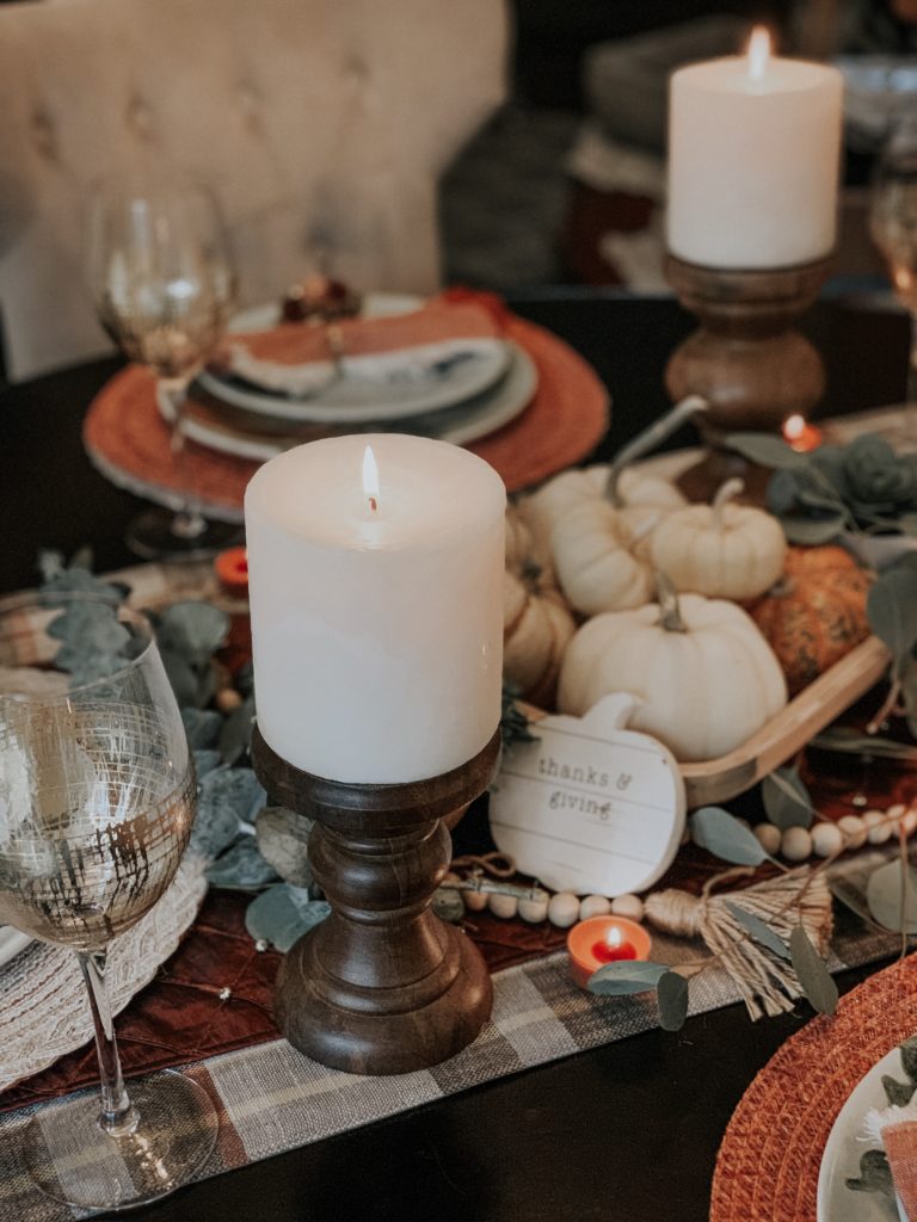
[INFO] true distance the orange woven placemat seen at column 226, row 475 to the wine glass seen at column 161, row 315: 0.11 m
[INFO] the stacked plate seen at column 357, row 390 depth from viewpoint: 1.46 m
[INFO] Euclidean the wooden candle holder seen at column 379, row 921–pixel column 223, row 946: 0.10 m
